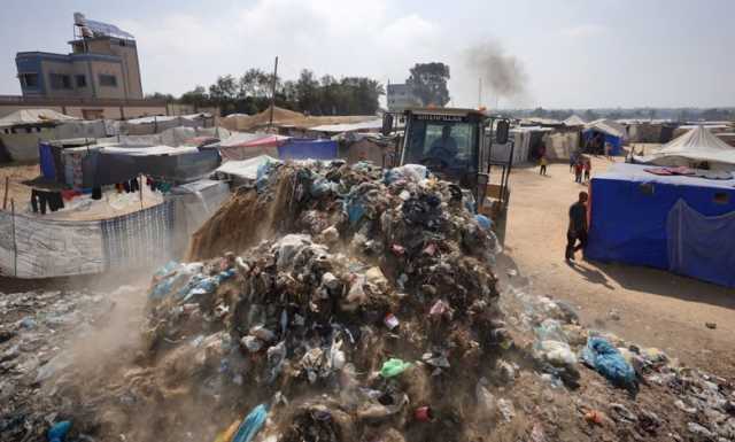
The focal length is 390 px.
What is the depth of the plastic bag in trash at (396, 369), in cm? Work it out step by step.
Endpoints: (381, 376), (409, 362)
Actual size: about 27.6 cm
Size in pixels = sqrt((409 - 381)^2 + (376 - 362)^2) = 31 px
Distance = focal length * actual size / size in pixels = 390 * 27.6 / 31 = 347.2 cm
